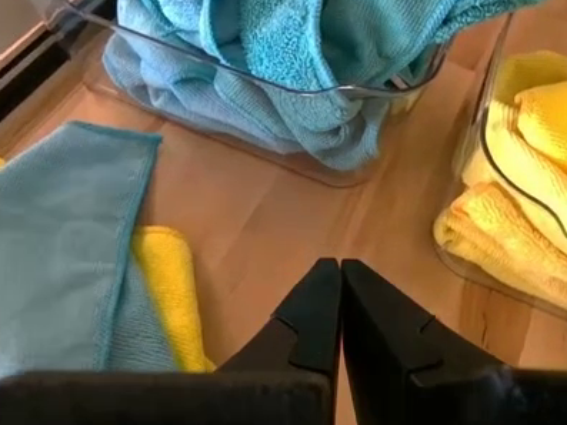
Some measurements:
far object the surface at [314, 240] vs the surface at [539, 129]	surface at [314, 240]
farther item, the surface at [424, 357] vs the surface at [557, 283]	surface at [557, 283]
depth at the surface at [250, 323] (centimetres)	26.3
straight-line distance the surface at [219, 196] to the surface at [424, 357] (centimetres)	24.8
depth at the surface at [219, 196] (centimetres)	30.0
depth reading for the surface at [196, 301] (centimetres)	25.4
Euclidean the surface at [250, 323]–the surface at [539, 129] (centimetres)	18.2
